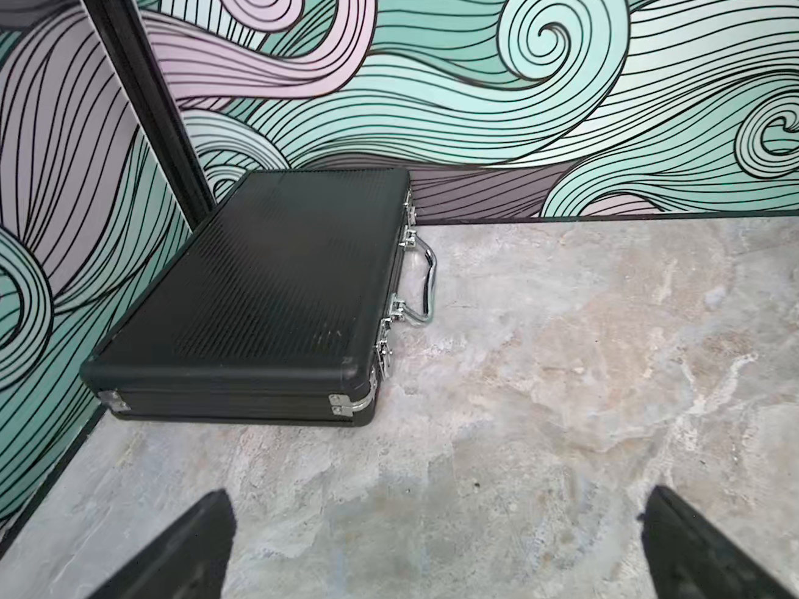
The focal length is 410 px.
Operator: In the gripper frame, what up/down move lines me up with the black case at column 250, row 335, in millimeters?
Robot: 96 mm down.
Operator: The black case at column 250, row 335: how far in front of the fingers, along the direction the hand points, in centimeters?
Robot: Around 19.6 cm.
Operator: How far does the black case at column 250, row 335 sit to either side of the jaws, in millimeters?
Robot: 141 mm to the left.
